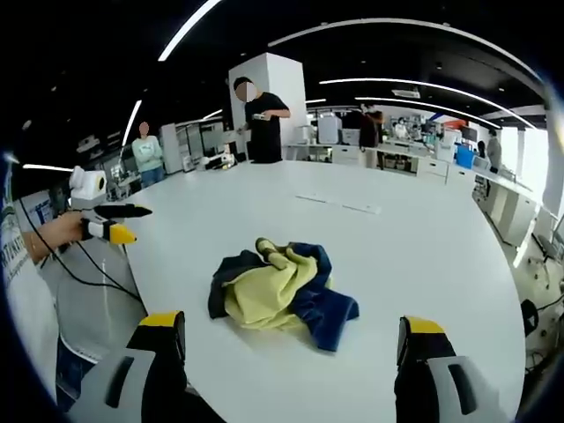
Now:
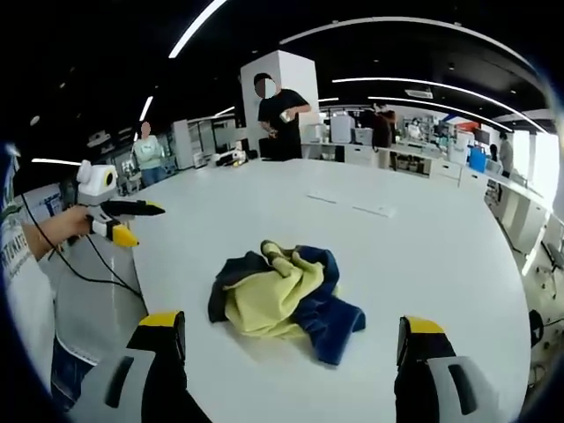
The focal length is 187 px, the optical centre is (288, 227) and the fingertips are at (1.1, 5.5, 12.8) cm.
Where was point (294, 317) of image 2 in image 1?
[292, 308]
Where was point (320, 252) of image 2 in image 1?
[312, 247]
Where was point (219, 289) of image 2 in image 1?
[218, 286]
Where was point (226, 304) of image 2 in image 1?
[226, 300]
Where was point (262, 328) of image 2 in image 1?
[261, 320]
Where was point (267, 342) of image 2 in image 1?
[266, 333]
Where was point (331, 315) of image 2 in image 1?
[326, 305]
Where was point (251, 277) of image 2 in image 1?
[249, 272]
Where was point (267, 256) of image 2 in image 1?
[262, 252]
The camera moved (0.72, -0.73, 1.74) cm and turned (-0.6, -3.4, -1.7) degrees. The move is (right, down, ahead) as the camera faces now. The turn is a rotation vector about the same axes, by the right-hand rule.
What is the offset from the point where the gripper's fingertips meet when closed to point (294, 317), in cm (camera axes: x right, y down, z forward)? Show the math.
Match in image 1: (292, 308)
Lens distortion: too large to triangulate
Depth: about 21.0 cm
Right of the camera: about 0.8 cm
Down from the camera: about 11.0 cm
Offset = (right, down, depth) - fingertips = (0.8, 11.0, 21.0) - (1.1, 5.5, 12.8) = (-0.3, 5.5, 8.2) cm
Between the fingers? no
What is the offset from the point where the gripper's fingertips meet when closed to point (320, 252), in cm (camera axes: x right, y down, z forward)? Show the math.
Match in image 1: (312, 247)
Lens distortion: small
With the camera's turn undone = (312, 247) rotated by (0.6, 3.4, 1.7) degrees = (323, 246)
Disparity in y = 246 - 252 = -6 px, too small to triangulate
Depth: about 28.0 cm
Right of the camera = (x - centre x) * depth / focal length = (320 - 288) * 28.0 / 187 = 4.8 cm
Down from the camera = (y - centre y) * depth / focal length = (252 - 227) * 28.0 / 187 = 3.7 cm
Offset = (right, down, depth) - fingertips = (4.8, 3.7, 28.0) - (1.1, 5.5, 12.8) = (3.7, -1.8, 15.2) cm
Between the fingers? no
